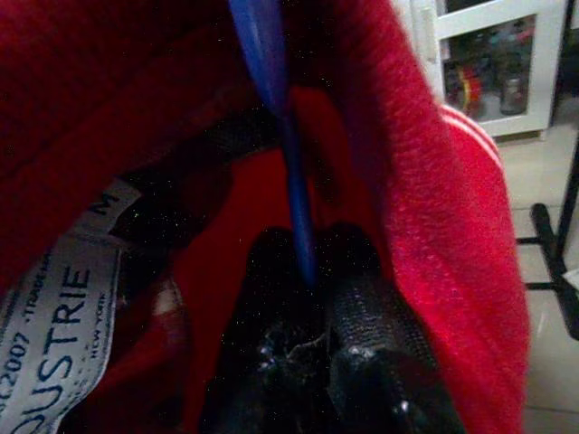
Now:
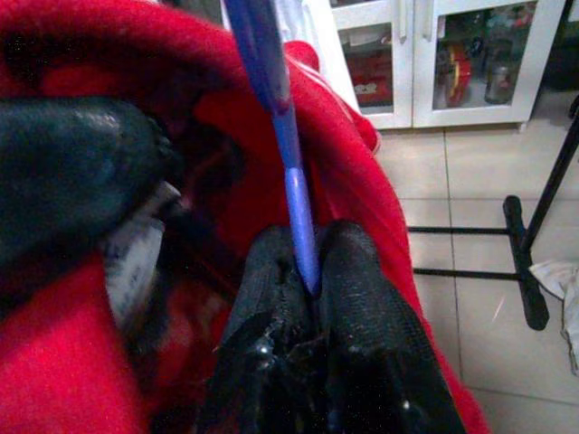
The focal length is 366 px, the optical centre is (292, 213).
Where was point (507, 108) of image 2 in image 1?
[524, 117]
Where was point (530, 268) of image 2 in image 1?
[565, 276]
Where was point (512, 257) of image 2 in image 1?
[545, 265]
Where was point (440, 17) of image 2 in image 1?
[441, 41]
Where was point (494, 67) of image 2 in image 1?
[505, 80]
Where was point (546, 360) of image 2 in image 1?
out of view
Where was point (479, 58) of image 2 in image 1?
[489, 73]
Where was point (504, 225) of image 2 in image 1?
[533, 234]
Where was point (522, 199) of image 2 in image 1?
[549, 206]
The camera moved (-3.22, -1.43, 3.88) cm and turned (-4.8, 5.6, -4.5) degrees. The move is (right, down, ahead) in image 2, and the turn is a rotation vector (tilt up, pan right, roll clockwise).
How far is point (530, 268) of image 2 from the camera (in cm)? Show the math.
Match in image 1: (565, 276)
Lens distortion: small
With the camera's turn undone = (565, 276) rotated by (4.8, -5.6, 4.5) degrees = (506, 260)
Shift in x = 506 − 530 = -24 px
Pixels from centre = 506 − 292 = 214 px
Depth = (focal length × move right − pixels from centre × move ahead) ÷ shift = (366 × (-3.22) − 214 × 3.88) ÷ (-24) = (-1178.52 − 830.32) ÷ (-24) = -2008.84 ÷ (-24) = 83.7 cm
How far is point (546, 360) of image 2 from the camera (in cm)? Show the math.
Match in image 1: out of view, so can't triangulate
Depth by eye ≈ 72.8 cm
